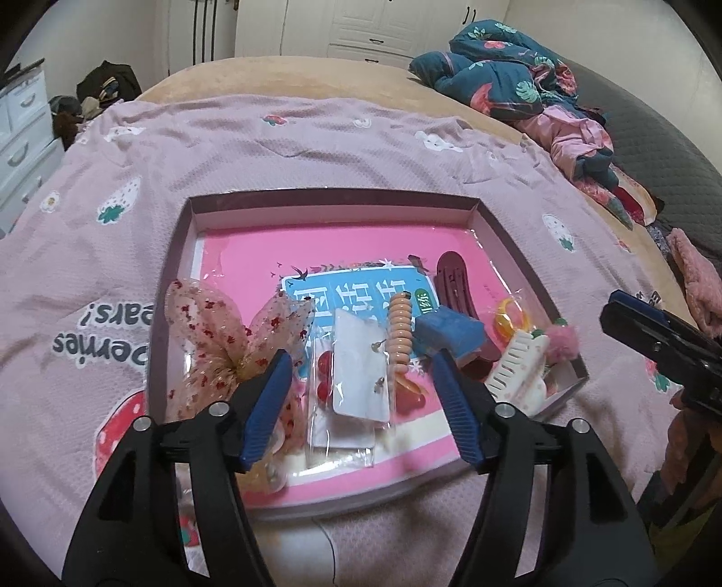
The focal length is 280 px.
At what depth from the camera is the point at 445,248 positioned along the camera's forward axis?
10.75 inches

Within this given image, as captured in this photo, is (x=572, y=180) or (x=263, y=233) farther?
(x=572, y=180)

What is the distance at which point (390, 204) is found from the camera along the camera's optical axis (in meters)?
0.265

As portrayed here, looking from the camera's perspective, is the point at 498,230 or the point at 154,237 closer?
the point at 154,237

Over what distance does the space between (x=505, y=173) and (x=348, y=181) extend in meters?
0.327

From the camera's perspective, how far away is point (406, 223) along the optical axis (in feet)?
0.923

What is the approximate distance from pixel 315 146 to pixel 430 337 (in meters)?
0.278

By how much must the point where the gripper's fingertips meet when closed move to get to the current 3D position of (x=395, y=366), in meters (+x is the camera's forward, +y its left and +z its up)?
(0.038, -0.022, -0.015)

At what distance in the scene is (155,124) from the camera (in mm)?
326

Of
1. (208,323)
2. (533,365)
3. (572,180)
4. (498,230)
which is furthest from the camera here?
(572,180)

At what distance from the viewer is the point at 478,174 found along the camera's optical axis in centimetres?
39.3

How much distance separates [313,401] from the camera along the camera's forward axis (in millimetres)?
150

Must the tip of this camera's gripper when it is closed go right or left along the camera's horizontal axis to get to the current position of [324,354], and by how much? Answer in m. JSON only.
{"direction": "left", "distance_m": 0.021}

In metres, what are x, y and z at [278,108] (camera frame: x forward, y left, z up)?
(0.407, 0.147, 0.320)

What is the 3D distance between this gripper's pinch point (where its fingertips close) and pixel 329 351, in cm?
3.7

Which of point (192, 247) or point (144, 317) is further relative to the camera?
point (192, 247)

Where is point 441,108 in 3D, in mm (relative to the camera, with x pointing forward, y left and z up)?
(718, -255, 567)

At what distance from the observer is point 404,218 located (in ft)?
0.913

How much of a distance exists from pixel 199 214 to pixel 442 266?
21.6 centimetres

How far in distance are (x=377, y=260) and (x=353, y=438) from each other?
0.488 ft

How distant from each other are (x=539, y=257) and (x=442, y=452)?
0.267 metres

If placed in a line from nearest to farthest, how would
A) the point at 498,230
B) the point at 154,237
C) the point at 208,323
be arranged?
the point at 208,323 < the point at 154,237 < the point at 498,230

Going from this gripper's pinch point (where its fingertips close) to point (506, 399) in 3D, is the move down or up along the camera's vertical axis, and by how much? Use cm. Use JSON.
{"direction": "down", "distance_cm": 3.6}

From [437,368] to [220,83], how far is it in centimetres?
90.1

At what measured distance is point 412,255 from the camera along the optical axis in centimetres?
25.5

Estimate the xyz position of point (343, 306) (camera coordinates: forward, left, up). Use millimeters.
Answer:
(204, 12, -14)

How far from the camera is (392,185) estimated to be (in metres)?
0.310
